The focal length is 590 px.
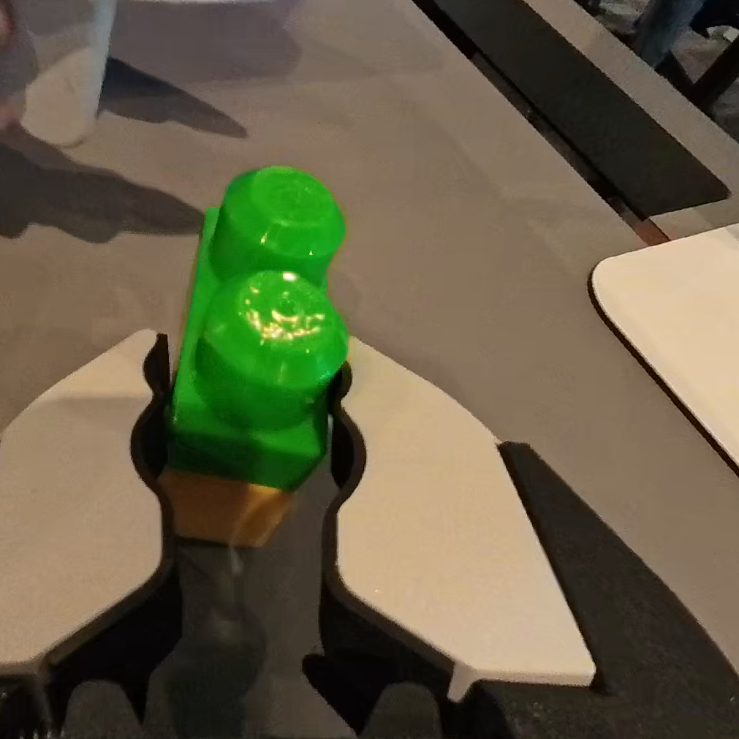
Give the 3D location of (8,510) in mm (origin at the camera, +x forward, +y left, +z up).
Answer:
(71, 49, -19)

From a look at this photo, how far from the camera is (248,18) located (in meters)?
0.31

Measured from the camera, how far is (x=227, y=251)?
0.397 ft

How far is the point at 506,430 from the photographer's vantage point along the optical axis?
223 mm

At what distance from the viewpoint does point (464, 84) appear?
36.3cm

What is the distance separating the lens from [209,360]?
0.329ft

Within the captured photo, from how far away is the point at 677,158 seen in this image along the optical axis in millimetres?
410

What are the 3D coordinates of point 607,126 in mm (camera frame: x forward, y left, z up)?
(400, -137, 147)

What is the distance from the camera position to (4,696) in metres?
0.05

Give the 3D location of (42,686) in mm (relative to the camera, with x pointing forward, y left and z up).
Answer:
(54, 34, -33)

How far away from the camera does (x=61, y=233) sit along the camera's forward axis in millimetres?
186

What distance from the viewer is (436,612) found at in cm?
6.9
